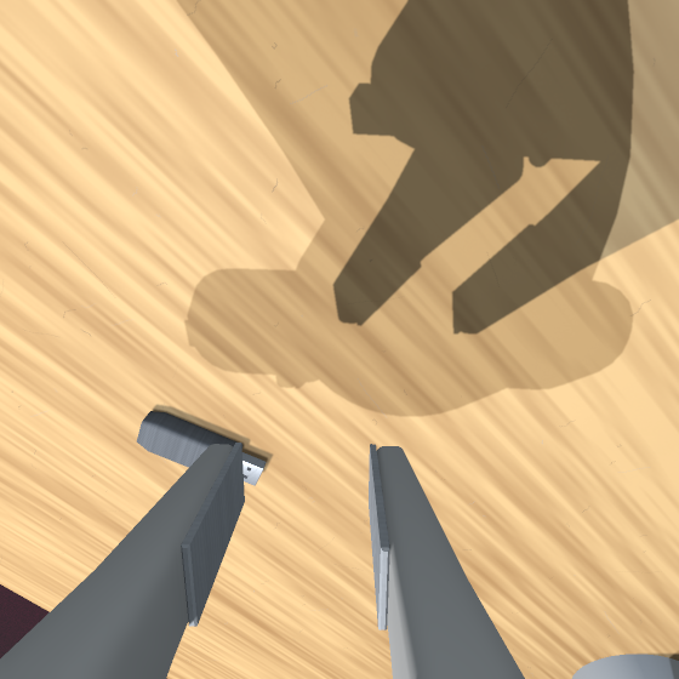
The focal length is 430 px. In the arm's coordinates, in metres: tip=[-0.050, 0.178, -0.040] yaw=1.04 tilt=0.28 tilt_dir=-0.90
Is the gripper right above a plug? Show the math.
Plug: at (188, 443)
Where the gripper would land: (336, 353)
Error right in the picture ≈ -0.060 m
Error up in the picture ≈ -0.041 m
Picture right, in the arm's axes = (cos(yaw), sin(yaw)) = (cos(1.04), sin(1.04)) = (0.506, 0.862)
Picture up, in the arm's axes = (-sin(yaw), cos(yaw)) = (-0.862, 0.506)
Move = error right × picture right + error up × picture up = -0.060 × (0.506, 0.862) + (-0.041) × (-0.862, 0.506) = (0.005, -0.072) m
Goal = tip + move = (-0.050, 0.178) + (0.005, -0.072) = (-0.045, 0.106) m
Distance to move = √(0.005² + (-0.072)²) = 0.072 m
Lined up (within 0.02 m)? 0.072 ≥ 0.02, so no
